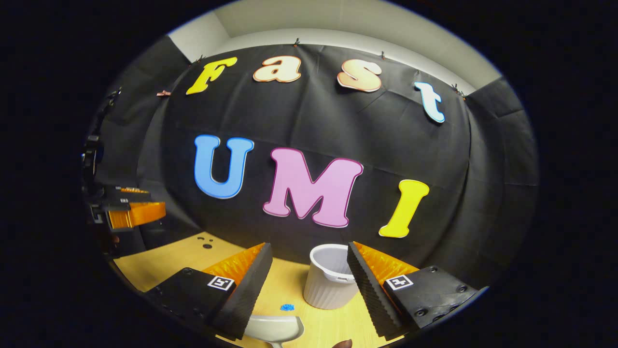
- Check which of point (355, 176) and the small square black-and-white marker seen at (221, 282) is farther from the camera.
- point (355, 176)
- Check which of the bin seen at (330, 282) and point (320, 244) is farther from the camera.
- point (320, 244)
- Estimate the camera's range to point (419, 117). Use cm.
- around 50.5 cm
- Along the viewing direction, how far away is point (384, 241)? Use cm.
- around 60.1 cm
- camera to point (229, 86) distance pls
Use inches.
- around 21.5 in
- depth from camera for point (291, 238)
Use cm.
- around 65.4 cm
